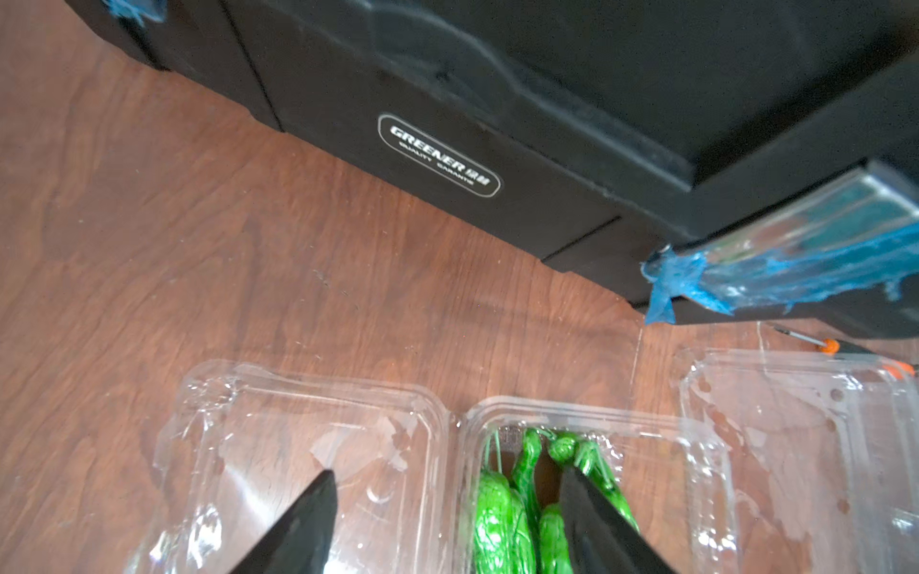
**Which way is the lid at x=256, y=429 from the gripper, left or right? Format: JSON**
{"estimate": "left"}

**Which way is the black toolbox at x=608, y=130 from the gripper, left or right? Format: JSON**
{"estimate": "right"}

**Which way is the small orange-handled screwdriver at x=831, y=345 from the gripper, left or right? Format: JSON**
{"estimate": "right"}

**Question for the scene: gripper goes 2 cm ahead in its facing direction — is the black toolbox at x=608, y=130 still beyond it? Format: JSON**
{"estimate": true}

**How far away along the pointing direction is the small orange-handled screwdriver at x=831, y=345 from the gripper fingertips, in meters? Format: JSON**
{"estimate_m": 0.140}

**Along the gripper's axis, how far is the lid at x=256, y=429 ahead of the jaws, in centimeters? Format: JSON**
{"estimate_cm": 5.3}

